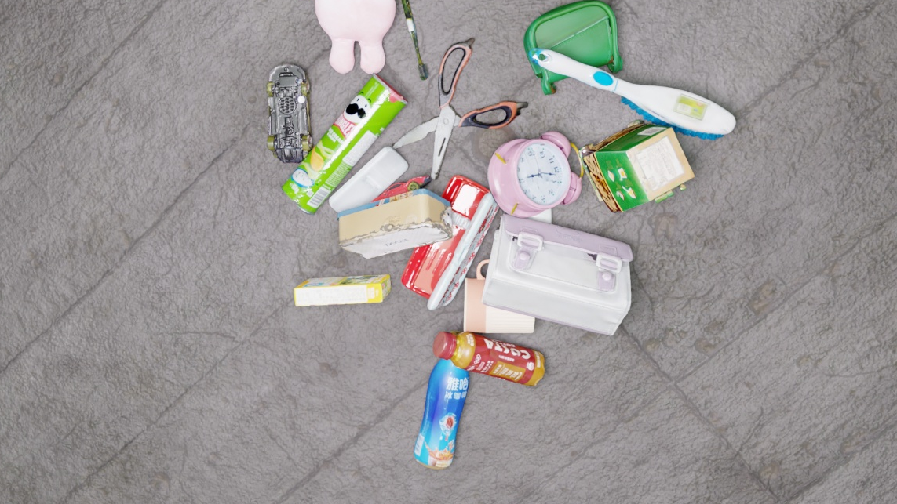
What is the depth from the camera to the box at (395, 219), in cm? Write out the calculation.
Edges: (338, 235), (449, 207)
Real size across the line of sight ≈ 17.4 cm
Apparent size = √((449 − 338)² + (235 − 207)²) = 114 px
Focal length ≈ 720 px
Distance = focal length × real size / apparent size = 720 × 17.4 / 114 = 109.9 cm
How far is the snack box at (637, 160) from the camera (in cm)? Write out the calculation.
Edges: (593, 187), (680, 145)
Real size across the line of sight ≈ 13.9 cm
Apparent size = √((680 − 593)² + (187 − 145)²) = 97 px
Distance = focal length × real size / apparent size = 720 × 13.9 / 97 = 103.2 cm
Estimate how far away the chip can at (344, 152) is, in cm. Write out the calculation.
Edges: (392, 87), (295, 201)
Real size across the line of sight ≈ 23.6 cm
Apparent size = √((392 − 295)² + (201 − 87)²) = 150 px
Distance = focal length × real size / apparent size = 720 × 23.6 / 150 = 113.3 cm
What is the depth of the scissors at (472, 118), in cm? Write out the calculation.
Edges: (432, 180), (524, 102)
Real size across the line of sight ≈ 18.8 cm
Apparent size = √((524 − 432)² + (180 − 102)²) = 121 px
Distance = focal length × real size / apparent size = 720 × 18.8 / 121 = 111.9 cm
